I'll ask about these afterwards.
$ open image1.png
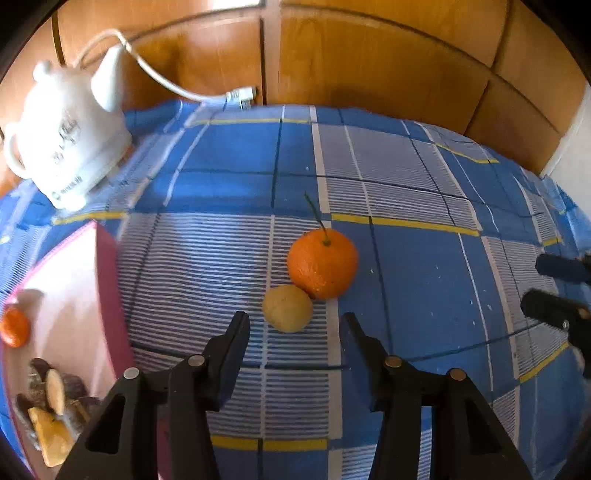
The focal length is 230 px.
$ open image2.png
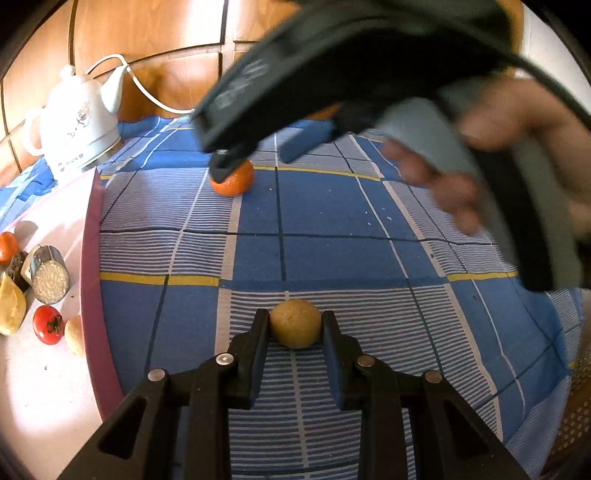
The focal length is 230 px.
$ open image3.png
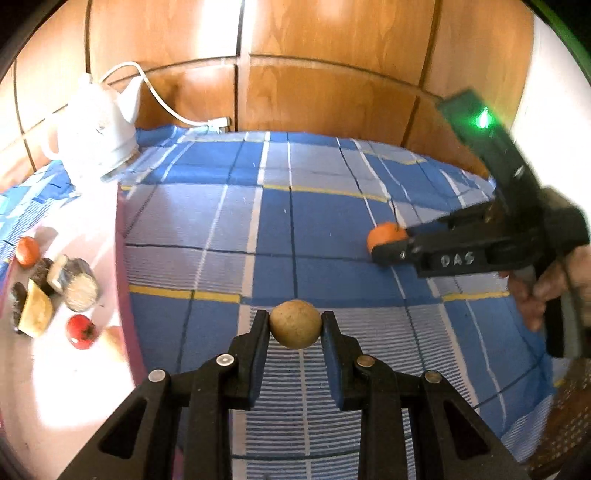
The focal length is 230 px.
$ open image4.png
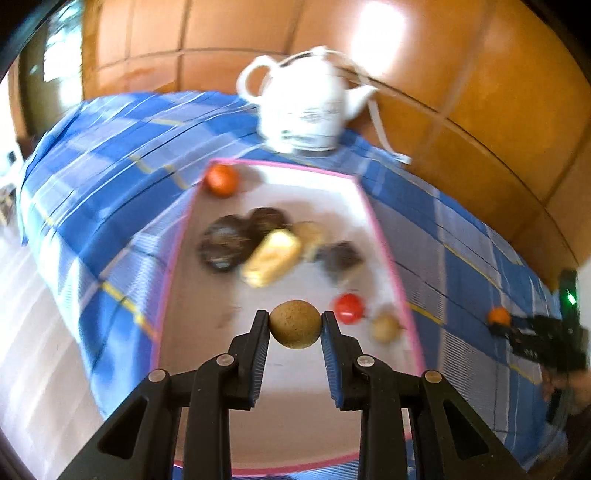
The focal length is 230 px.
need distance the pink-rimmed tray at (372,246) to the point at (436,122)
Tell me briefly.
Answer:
The distance is about 0.396 m.
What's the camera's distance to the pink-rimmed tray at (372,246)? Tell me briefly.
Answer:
I'd say 0.230 m.
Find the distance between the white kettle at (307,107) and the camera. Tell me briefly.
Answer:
I'd estimate 0.289 m.
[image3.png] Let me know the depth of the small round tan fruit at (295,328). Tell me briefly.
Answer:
It's 0.108 m away.
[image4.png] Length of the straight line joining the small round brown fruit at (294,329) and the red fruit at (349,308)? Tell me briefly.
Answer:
Estimated: 0.077 m.
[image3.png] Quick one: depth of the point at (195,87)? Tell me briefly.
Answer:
Around 0.329 m.
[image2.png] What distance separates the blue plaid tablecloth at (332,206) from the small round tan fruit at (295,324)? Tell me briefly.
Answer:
~0.134 m
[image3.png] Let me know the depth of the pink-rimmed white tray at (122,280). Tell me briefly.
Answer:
0.134 m from the camera.
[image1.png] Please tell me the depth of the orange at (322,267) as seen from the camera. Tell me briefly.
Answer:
Looks like 0.118 m.
